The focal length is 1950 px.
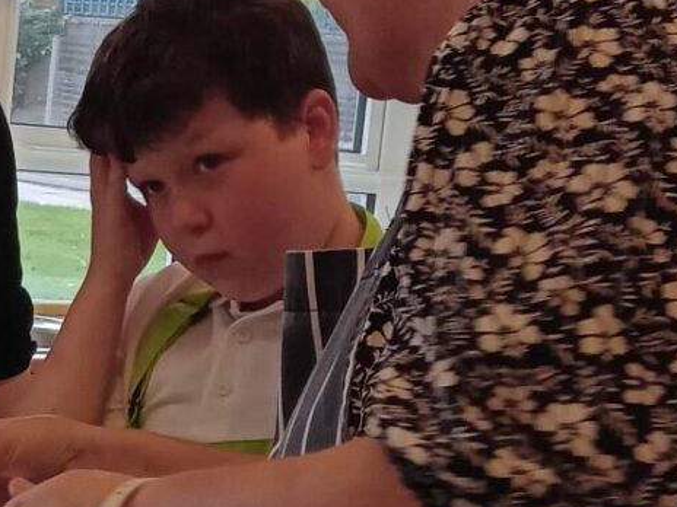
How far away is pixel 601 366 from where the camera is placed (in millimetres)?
694

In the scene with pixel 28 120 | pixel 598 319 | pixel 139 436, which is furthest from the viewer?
pixel 28 120

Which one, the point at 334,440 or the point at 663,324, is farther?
the point at 334,440

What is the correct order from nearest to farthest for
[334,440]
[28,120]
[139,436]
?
1. [334,440]
2. [139,436]
3. [28,120]

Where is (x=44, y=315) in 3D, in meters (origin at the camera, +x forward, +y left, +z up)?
(3.54, 0.53, -0.11)

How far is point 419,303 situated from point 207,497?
142mm

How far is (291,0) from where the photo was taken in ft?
5.17

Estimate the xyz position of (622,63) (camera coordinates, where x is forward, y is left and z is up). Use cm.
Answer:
(72, -10, 7)

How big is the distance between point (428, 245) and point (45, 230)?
307 centimetres

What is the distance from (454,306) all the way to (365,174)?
3.42 meters

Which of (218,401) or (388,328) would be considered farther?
(218,401)

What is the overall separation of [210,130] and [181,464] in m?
0.27

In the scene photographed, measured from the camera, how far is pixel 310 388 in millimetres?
1112

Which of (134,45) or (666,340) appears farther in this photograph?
(134,45)

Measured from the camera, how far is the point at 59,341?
5.31 ft

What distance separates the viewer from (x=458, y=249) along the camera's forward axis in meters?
0.72

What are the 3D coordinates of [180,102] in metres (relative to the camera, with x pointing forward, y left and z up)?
(1.49, 0.12, 0.11)

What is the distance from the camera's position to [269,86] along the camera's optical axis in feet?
4.97

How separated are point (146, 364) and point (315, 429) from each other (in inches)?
23.1

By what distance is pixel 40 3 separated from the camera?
355 centimetres

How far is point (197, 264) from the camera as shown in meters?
1.57

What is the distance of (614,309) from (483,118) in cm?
9

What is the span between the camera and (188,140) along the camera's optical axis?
1.50 m
